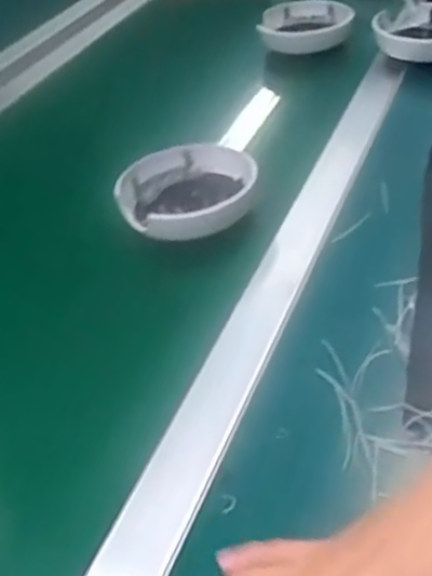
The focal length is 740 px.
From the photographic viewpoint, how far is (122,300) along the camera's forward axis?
1.068 metres

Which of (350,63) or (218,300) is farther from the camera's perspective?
(218,300)

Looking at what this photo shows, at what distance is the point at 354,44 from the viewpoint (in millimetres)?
871

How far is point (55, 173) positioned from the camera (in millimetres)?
1031

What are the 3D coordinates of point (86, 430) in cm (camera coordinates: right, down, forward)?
(-18.7, 20.7, 109.9)

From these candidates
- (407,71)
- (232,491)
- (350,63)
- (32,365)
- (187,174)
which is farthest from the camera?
(32,365)

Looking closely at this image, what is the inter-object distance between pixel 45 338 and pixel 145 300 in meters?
0.146

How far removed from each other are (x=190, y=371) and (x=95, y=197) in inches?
11.66

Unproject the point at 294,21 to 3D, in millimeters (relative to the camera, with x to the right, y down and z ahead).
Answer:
(100, -341, 922)

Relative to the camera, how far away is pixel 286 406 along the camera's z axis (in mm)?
460

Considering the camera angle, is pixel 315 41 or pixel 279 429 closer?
pixel 279 429

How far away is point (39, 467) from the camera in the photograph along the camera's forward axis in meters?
1.097

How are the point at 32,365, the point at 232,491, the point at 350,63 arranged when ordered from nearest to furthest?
the point at 232,491, the point at 350,63, the point at 32,365

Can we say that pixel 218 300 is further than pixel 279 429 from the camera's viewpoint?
Yes

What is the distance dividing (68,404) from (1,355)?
0.119 metres

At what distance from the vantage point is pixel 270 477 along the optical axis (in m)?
0.420

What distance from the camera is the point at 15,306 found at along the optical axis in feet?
3.369

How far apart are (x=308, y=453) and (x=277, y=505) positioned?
0.040 metres

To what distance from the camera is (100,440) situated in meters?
1.110

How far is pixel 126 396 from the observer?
1104mm

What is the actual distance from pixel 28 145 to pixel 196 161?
1.445ft

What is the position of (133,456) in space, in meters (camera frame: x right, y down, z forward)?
(-0.123, 0.252, 1.128)

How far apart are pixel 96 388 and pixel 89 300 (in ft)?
0.434
